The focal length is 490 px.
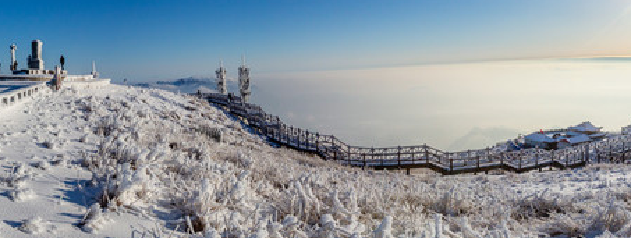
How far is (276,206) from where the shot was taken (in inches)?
273

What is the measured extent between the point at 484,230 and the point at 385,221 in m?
2.83

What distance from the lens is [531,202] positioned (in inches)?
404

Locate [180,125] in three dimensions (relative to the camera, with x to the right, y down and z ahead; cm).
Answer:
(-591, 32, 2050)

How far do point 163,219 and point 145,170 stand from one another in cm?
109

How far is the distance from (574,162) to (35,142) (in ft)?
86.2

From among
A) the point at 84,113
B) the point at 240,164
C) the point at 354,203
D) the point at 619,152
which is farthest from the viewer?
the point at 619,152

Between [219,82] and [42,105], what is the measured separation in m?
49.7

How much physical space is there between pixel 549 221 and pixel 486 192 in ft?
12.1

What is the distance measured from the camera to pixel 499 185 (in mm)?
16273

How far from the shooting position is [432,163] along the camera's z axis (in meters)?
26.1

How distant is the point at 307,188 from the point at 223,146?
331 inches

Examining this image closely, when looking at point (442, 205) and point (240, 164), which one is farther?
point (240, 164)

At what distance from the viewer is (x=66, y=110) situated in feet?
49.8

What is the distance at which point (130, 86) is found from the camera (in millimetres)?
44285

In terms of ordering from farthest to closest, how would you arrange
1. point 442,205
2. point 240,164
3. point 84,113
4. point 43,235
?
point 84,113
point 240,164
point 442,205
point 43,235

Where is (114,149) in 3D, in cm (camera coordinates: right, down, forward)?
(-359, 56, 823)

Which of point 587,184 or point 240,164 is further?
point 587,184

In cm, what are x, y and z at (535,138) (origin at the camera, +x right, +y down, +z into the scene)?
(1778, 163, 4794)

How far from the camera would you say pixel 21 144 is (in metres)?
8.43

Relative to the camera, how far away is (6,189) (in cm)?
546

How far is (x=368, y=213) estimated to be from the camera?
7.51 metres

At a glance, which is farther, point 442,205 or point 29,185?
point 442,205
